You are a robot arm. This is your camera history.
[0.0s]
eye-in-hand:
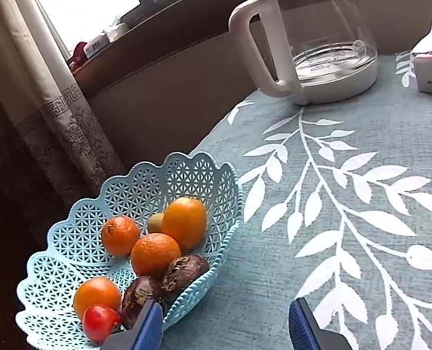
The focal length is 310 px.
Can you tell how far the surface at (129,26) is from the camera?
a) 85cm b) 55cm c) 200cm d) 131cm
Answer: a
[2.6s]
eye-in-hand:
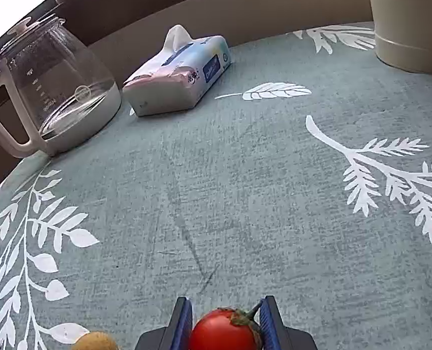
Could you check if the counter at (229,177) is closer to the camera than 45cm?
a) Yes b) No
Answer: a
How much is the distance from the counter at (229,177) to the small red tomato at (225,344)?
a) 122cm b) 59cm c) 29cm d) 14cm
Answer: d
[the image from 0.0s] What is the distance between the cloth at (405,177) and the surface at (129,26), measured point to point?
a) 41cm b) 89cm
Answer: b
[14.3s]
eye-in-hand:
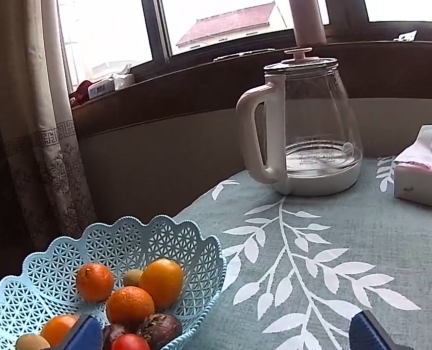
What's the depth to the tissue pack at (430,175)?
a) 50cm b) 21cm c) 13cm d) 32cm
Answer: d
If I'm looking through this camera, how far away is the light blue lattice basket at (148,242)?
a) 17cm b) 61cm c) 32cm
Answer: c
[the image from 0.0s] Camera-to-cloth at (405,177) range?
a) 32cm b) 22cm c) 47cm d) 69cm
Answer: b
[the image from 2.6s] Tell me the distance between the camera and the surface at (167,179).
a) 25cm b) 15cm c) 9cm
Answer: a
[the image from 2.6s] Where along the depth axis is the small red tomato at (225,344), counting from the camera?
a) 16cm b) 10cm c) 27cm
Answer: b
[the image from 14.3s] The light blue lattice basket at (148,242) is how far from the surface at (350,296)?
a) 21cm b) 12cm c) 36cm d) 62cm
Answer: a
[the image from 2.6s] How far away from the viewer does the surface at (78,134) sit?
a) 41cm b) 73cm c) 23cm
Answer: a
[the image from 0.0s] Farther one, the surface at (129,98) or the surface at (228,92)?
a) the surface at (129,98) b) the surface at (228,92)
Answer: a
